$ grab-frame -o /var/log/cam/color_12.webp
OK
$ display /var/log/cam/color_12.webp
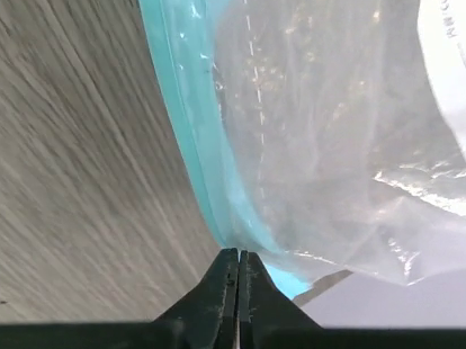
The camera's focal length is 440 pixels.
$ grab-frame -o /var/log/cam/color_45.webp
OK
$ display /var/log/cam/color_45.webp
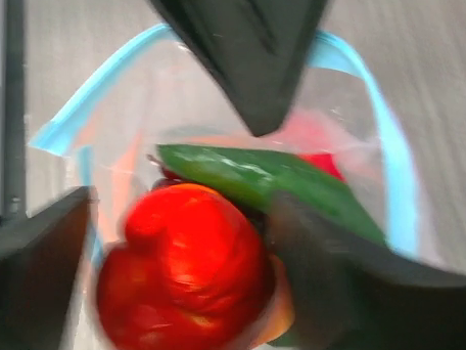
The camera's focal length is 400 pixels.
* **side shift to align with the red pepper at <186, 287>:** 3 mm right
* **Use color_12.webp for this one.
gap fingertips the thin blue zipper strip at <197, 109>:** 54 mm
